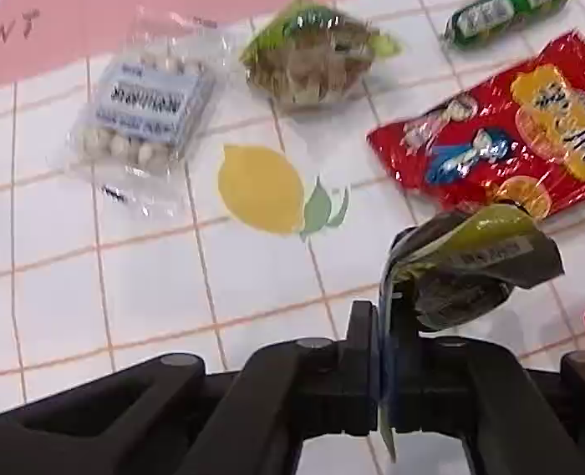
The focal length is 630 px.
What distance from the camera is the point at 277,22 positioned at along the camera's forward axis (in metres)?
0.284

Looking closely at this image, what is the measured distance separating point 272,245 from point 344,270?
35 mm

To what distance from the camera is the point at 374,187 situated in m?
0.289

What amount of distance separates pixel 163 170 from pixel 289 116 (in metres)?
0.069

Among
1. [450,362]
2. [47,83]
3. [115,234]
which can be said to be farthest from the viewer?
[47,83]

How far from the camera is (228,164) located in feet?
0.990

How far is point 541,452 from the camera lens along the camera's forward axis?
0.068 meters

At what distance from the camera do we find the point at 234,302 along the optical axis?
0.273 metres

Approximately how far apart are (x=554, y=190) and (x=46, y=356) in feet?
0.787

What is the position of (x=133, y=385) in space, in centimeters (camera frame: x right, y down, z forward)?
(-2.5, 2.3, 9.2)

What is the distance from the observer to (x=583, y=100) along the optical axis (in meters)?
0.266

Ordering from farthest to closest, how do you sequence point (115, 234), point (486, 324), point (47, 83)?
1. point (47, 83)
2. point (115, 234)
3. point (486, 324)

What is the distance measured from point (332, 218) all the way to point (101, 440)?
8.59 inches

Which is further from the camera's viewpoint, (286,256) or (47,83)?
(47,83)

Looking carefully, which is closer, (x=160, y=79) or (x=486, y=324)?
(x=486, y=324)

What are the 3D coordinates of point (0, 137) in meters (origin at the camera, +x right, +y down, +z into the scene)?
(-0.167, -0.052, 0.323)

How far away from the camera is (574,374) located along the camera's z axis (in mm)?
88

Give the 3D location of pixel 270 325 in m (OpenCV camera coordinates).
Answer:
(-0.010, 0.038, 0.267)

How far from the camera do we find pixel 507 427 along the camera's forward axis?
2.94 inches

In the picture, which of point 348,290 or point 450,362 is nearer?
point 450,362

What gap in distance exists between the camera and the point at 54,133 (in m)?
0.320

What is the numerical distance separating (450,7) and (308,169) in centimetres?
13.3

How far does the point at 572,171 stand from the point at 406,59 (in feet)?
0.371
